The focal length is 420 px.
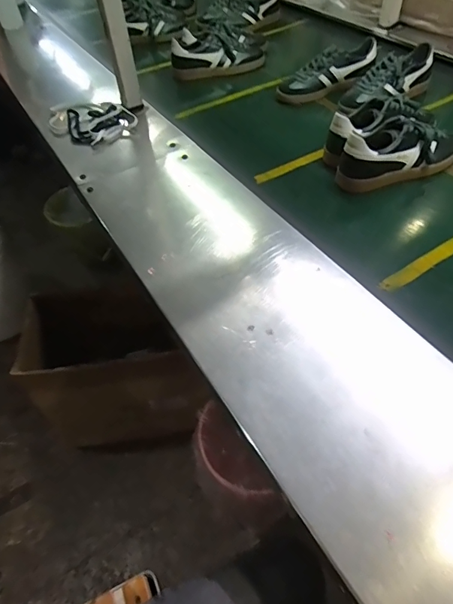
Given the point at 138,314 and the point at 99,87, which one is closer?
the point at 138,314

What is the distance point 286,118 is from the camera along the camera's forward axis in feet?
3.701

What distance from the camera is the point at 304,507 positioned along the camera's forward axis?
43.1 centimetres

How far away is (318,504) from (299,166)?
0.657 meters

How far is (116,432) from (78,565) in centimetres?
30.0

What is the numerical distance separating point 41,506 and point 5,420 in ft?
1.051

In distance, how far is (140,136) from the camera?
0.982 metres

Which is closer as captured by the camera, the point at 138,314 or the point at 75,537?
the point at 75,537

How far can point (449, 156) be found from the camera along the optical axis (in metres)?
0.806

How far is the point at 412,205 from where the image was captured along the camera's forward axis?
0.865m

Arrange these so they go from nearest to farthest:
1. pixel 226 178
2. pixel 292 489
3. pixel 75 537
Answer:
pixel 292 489
pixel 226 178
pixel 75 537

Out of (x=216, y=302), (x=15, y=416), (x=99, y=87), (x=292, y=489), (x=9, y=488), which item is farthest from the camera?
(x=99, y=87)

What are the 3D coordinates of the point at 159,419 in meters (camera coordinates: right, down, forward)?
(-0.171, 0.302, 1.068)

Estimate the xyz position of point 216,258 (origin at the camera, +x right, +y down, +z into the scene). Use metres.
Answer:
(-0.016, -0.069, 0.661)

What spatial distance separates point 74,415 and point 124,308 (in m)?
0.375

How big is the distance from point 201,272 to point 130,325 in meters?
0.765

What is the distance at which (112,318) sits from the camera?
131.4cm

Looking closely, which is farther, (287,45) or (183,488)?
(287,45)

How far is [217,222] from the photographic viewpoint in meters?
0.782

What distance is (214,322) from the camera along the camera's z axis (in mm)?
591

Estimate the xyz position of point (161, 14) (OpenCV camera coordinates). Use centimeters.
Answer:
(-21.9, -96.8, 140.3)

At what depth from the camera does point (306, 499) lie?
43.6 centimetres

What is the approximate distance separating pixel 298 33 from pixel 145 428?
1.383m
